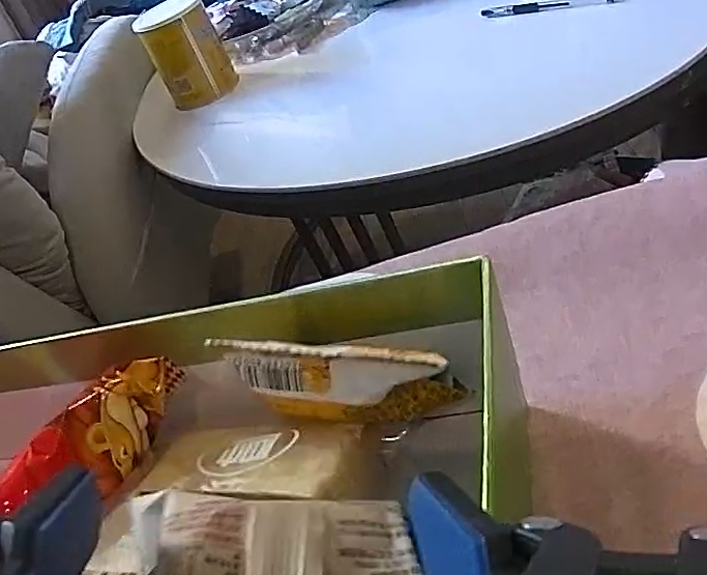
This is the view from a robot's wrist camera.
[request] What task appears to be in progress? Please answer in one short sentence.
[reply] A gripper appears to be handling a packaged item at the box, either placing it inside or taking it out.
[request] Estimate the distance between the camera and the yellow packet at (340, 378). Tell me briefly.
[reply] 21.8 cm.
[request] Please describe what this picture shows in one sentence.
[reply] The picture shows a green-edged box holding several packaged items on a pink surface, with a gripper in the foreground and a round white table and a light-coloured chair behind.
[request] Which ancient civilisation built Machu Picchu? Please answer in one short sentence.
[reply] Machu Picchu was built by the Inca civilisation.
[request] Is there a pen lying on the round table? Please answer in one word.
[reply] Yes
